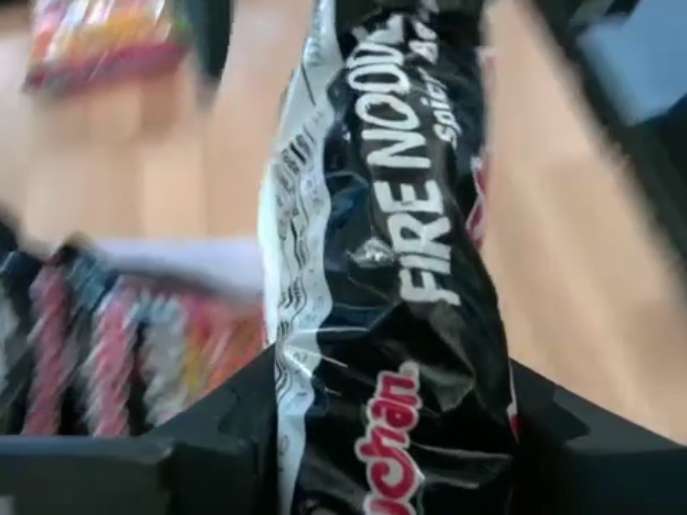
the spot at pixel (601, 130) range from camera = 34.0 cm.
closer: the spot at pixel (584, 182) or the spot at pixel (354, 427) = The spot at pixel (354, 427).
greater camera distance (the spot at pixel (501, 186), the spot at pixel (617, 328)) = The spot at pixel (501, 186).
the spot at pixel (584, 182) distance from the spot at pixel (601, 130) = 4.8 cm.
the spot at pixel (206, 282) z distance from camera = 30.7 cm.
